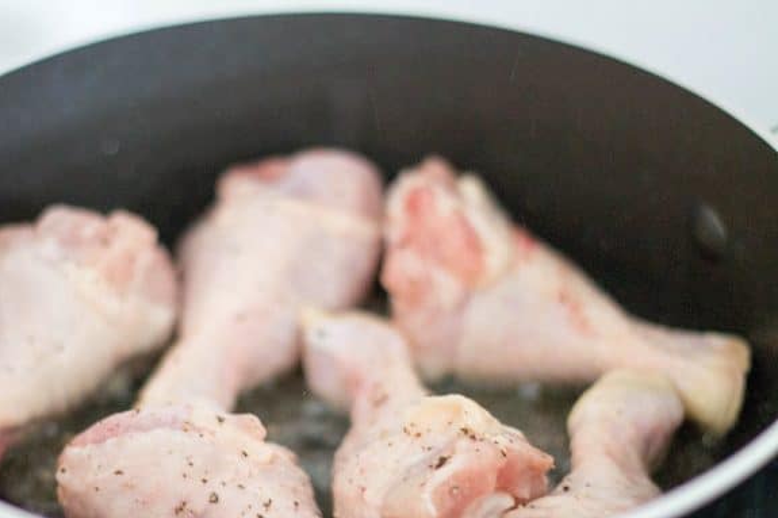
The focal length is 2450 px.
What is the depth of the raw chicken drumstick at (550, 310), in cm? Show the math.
Endpoints: (385, 208), (735, 424)
True size ≈ 13.1 cm
Size in pixels = sqrt((735 - 385)^2 + (424 - 208)^2) = 411 px
Depth = focal length * true size / size in pixels = 2450 * 13.1 / 411 = 78.1 cm
